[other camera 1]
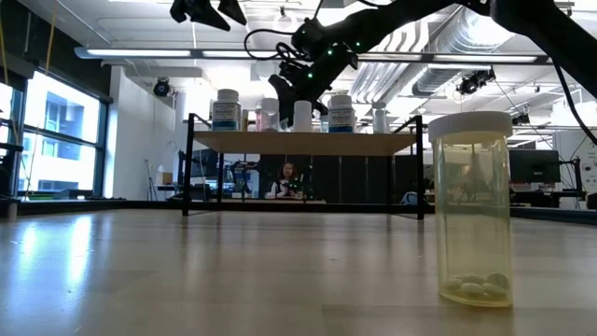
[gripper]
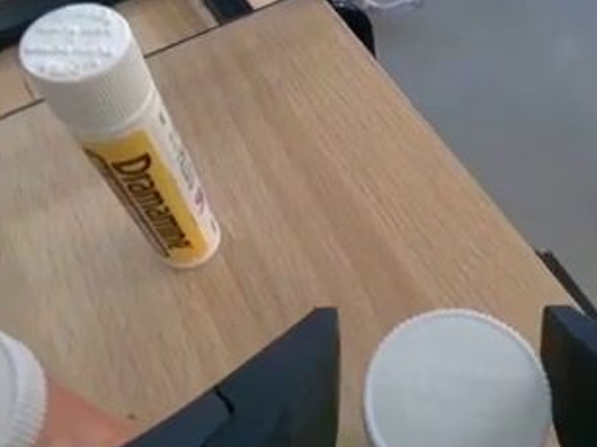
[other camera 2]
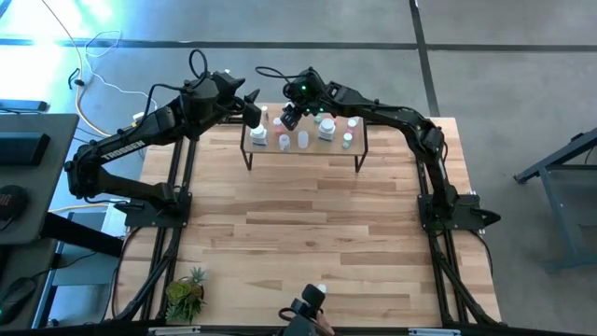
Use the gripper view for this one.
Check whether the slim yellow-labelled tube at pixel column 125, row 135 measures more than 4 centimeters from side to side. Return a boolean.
False
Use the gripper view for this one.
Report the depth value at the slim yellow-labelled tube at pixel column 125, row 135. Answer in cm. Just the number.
11.4
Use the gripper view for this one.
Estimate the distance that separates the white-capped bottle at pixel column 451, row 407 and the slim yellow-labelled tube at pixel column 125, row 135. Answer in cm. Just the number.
7.5
